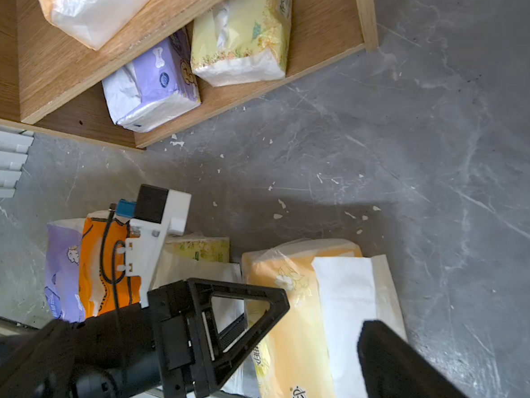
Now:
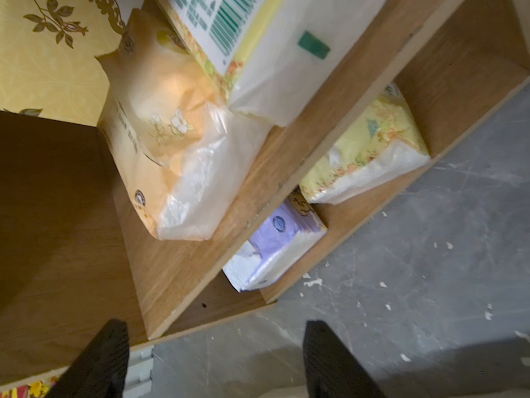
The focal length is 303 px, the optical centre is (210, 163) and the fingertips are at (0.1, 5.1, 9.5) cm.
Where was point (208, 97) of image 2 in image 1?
out of view
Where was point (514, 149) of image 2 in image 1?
[333, 91]
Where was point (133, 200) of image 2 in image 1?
out of view
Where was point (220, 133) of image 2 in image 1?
out of view
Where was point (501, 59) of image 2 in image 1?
[354, 24]
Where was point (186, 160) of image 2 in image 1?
out of view
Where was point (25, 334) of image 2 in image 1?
out of view
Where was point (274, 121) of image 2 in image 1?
out of view
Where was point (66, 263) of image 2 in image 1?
out of view
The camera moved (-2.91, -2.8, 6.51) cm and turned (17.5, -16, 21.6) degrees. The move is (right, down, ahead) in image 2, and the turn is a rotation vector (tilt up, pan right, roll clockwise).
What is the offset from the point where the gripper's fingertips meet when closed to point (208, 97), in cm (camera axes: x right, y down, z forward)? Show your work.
Match in image 1: out of view, so can't triangulate
Estimated depth ~ 14.6 cm
Right of the camera ~ -0.1 cm
Down from the camera ~ -3.0 cm
From the fingertips = (right, down, depth) - fingertips = (-0.1, -3.0, 14.6) - (0.1, 5.1, 9.5) = (-0.2, -8.1, 5.1) cm
Between the fingers? no
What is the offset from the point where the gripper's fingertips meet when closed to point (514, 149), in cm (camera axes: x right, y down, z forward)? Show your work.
Match in image 1: (333, 91)
Lens distortion: small
Without the rotation = (333, 91) rotated by (-17.5, 16, -21.6) degrees = (412, 119)
Disparity in x = 412 - 514 = -102 px
Pixels from centre = 412 - 210 = 202 px
Depth = (focal length * move right - pixels from centre * move ahead) / disparity = (303 * (-2.91) - 202 * 6.51) / (-102) = (-881.73 - 1315.02) / (-102) = -2196.75 / (-102) = 21.5 cm
Right of the camera = (x - centre x) * depth / focal length = (514 - 210) * 21.5 / 303 = 21.6 cm
Down from the camera = (y - centre y) * depth / focal length = (149 - 163) * 21.5 / 303 = -1.0 cm
From the fingertips = (right, down, depth) - fingertips = (21.6, -1.0, 21.5) - (0.1, 5.1, 9.5) = (21.5, -6.1, 12.0) cm
Between the fingers? no
